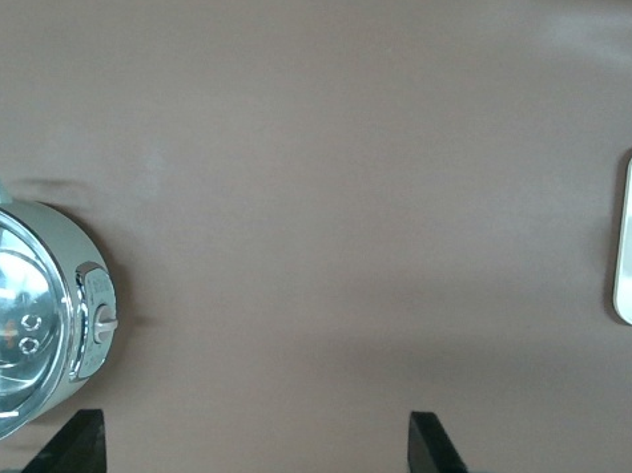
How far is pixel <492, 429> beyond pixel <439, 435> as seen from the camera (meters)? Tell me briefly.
About 0.50 m further away.
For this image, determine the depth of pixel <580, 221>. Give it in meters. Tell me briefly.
Maybe 0.64 m.
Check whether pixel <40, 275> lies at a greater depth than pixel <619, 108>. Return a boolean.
false
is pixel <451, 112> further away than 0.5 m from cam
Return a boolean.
true
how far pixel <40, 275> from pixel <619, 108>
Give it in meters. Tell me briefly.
0.70 m
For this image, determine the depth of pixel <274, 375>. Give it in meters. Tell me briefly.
0.62 m, roughly.
